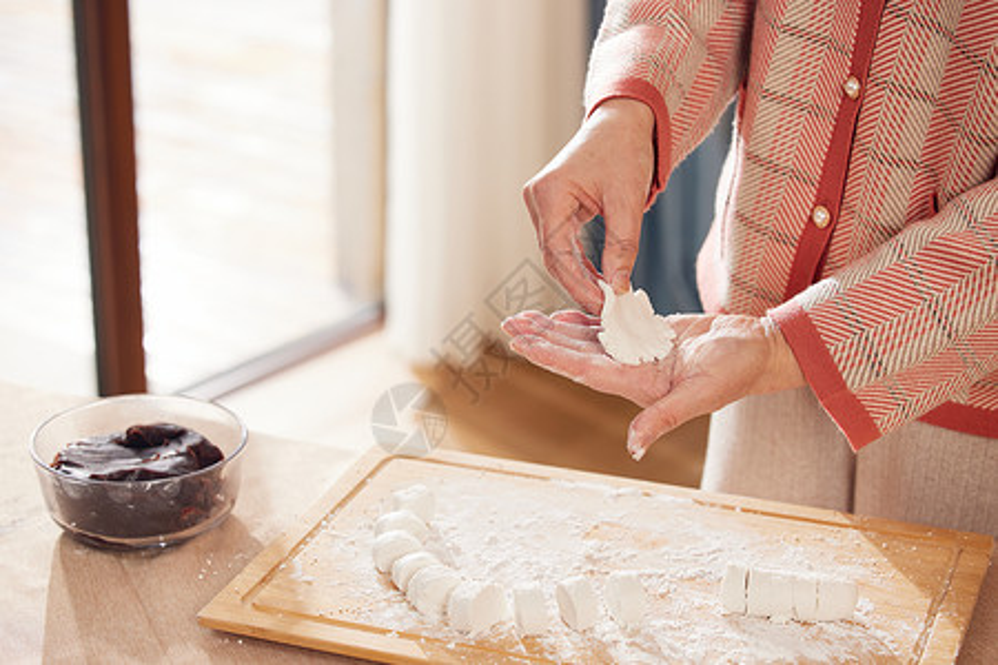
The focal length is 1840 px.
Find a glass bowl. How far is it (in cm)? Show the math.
Position in the image: (140, 497)
Edge pixels: (38, 479), (240, 464)
Apparent span = sqrt((240 - 38)^2 + (479 - 464)^2) = 203 px
True span ≈ 13.4 cm
Depth = focal length * true span / apparent span = 1840 * 13.4 / 203 = 121.5 cm
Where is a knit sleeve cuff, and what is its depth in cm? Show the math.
Position in the image: (823, 375)
Edge pixels: (781, 304), (866, 444)
Apparent span = sqrt((866 - 781)^2 + (444 - 304)^2) = 164 px
True span ≈ 10.8 cm
Depth = focal length * true span / apparent span = 1840 * 10.8 / 164 = 121.2 cm
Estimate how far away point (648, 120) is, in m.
1.288
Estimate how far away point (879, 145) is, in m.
1.282
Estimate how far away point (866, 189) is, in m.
1.295
